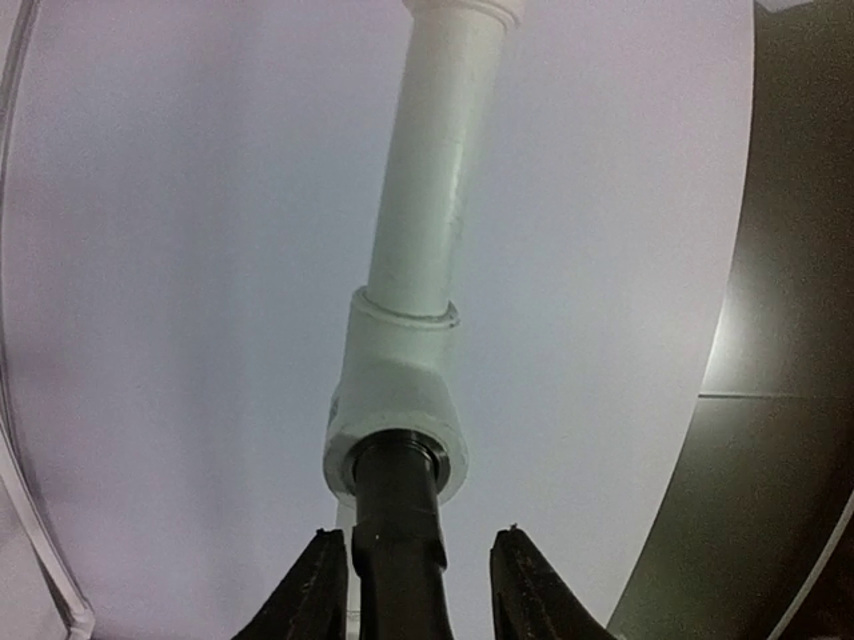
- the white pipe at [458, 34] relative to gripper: Right: 8 mm, up: 108 mm, forward: 60 mm.
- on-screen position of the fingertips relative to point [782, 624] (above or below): Above.
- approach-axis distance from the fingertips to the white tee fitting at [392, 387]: 37 mm.
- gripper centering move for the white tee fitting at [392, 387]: Left: 8 mm, up: 20 mm.
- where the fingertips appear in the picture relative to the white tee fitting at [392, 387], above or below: Below.
